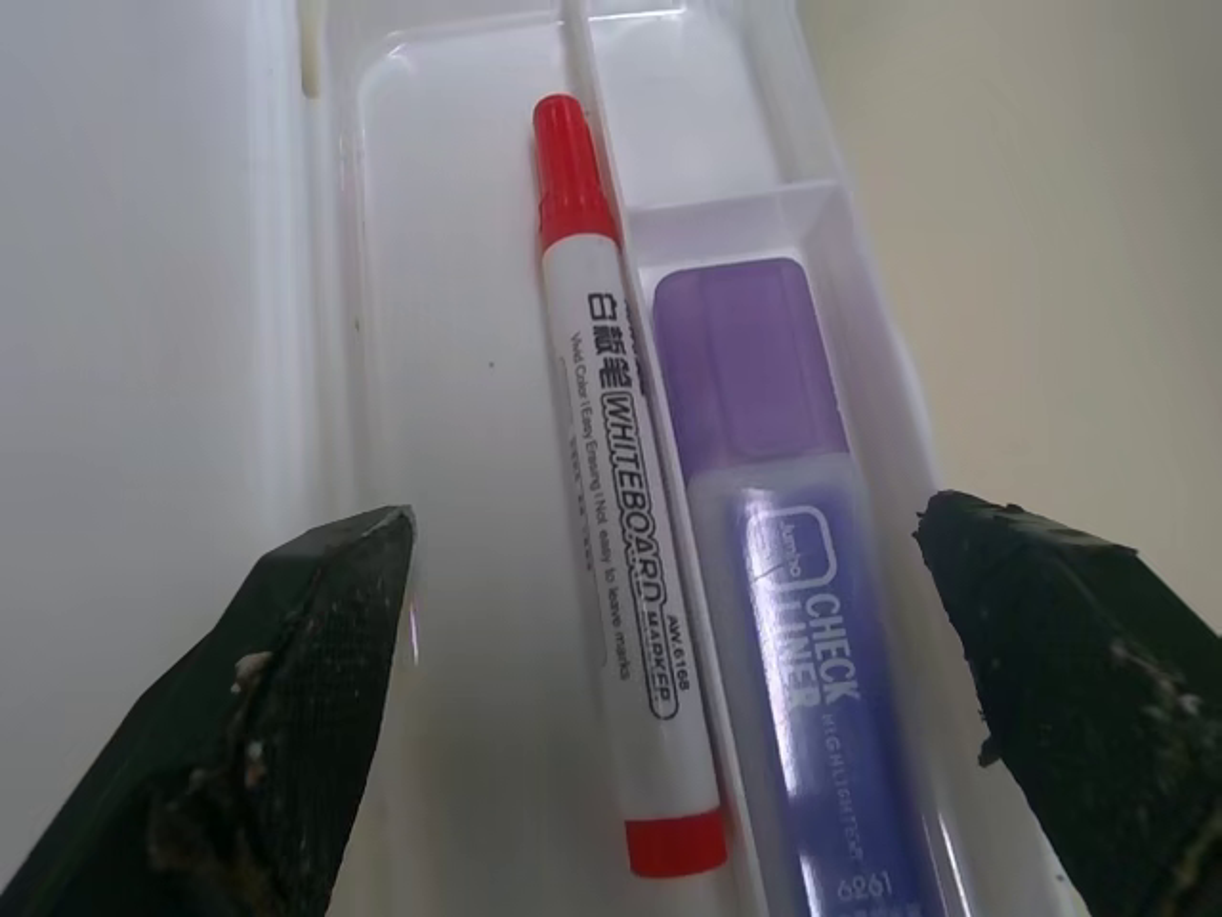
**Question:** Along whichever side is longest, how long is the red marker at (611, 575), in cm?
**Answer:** 12.1

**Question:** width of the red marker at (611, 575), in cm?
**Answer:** 1.2

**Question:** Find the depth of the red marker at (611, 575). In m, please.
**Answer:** 0.106

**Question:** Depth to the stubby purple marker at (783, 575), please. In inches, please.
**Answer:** 4.1

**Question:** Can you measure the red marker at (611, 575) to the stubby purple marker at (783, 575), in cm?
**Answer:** 2.4

